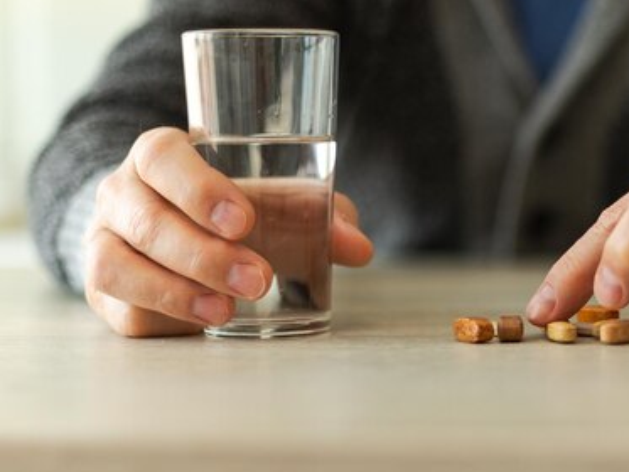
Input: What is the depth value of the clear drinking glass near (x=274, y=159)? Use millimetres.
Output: About 885 mm
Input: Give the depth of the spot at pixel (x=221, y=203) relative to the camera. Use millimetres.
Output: About 875 mm
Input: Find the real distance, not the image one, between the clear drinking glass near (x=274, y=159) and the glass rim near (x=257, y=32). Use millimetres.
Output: About 58 mm
